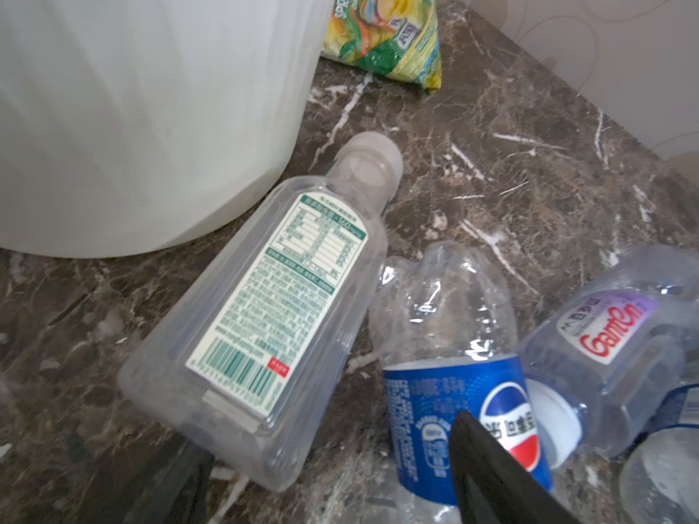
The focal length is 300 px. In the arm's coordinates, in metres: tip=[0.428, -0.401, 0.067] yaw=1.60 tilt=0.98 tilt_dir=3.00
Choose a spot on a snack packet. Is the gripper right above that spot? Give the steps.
Snack packet: at (384, 25)
Going straight down, the gripper lands at: (302, 430)
Gap right in the picture: about 0.052 m
Gap up in the picture: about 0.277 m
Picture right, in the arm's axes = (cos(yaw), sin(yaw)) = (cos(1.60), sin(1.60)) = (-0.029, 1.000)
Picture up, in the arm's axes = (-sin(yaw), cos(yaw)) = (-1.000, -0.029)
Move = gap right * picture right + gap up * picture up = 0.052 * (-0.029, 1.000) + 0.277 * (-1.000, -0.029) = (-0.279, 0.044) m
New position = tip + move = (0.428, -0.401) + (-0.279, 0.044) = (0.149, -0.357) m
Length of the move = sqrt((-0.279)^2 + 0.044^2) = 0.282 m
Lined up (within 0.02 m)? 0.282 >= 0.02, so no
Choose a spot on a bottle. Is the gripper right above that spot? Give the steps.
Bottle: at (233, 371)
Going straight down, the gripper lands at: (302, 430)
Gap right in the picture: about -0.031 m
Gap up in the picture: about 0.014 m
Picture right, in the arm's axes = (cos(yaw), sin(yaw)) = (cos(1.60), sin(1.60)) = (-0.029, 1.000)
Picture up, in the arm's axes = (-sin(yaw), cos(yaw)) = (-1.000, -0.029)
Move = gap right * picture right + gap up * picture up = -0.031 * (-0.029, 1.000) + 0.014 * (-1.000, -0.029) = (-0.013, -0.031) m
New position = tip + move = (0.428, -0.401) + (-0.013, -0.031) = (0.415, -0.432) m
Length of the move = sqrt((-0.013)^2 + (-0.031)^2) = 0.034 m
Lined up (within 0.02 m)? 0.034 >= 0.02, so no
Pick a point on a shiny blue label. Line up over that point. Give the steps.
Shiny blue label: at (429, 395)
Going straight down, the gripper lands at: (302, 430)
Gap right in the picture: about 0.039 m
Gap up in the picture: about 0.011 m
Picture right, in the arm's axes = (cos(yaw), sin(yaw)) = (cos(1.60), sin(1.60)) = (-0.029, 1.000)
Picture up, in the arm's axes = (-sin(yaw), cos(yaw)) = (-1.000, -0.029)
Move = gap right * picture right + gap up * picture up = 0.039 * (-0.029, 1.000) + 0.011 * (-1.000, -0.029) = (-0.012, 0.039) m
New position = tip + move = (0.428, -0.401) + (-0.012, 0.039) = (0.416, -0.362) m
Length of the move = sqrt((-0.012)^2 + 0.039^2) = 0.041 m
Lined up before moving (within 0.02 m)? 0.041 >= 0.02, so no
